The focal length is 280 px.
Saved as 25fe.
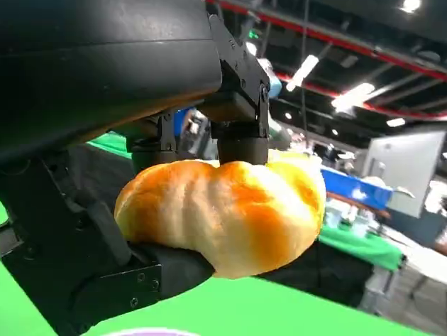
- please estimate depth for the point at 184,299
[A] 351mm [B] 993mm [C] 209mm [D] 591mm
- [A] 351mm
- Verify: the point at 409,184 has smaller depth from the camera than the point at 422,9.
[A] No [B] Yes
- [B] Yes
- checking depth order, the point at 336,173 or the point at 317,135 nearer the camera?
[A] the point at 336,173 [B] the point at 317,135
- [A] the point at 336,173
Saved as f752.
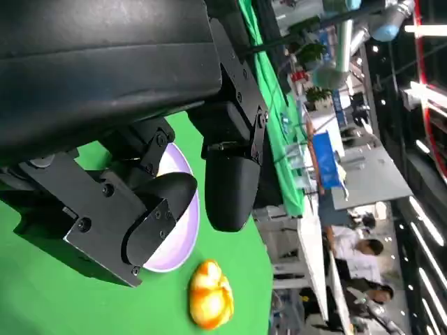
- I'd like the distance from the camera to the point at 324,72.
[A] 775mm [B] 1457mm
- [B] 1457mm
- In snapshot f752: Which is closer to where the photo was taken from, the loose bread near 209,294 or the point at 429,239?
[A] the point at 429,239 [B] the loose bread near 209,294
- [B] the loose bread near 209,294
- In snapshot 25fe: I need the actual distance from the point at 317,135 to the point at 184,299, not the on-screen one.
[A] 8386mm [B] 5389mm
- [B] 5389mm
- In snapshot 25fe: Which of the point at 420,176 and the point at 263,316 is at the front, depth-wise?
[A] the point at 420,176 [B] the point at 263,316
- [B] the point at 263,316
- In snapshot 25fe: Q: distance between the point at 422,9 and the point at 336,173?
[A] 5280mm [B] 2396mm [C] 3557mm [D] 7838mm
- [B] 2396mm
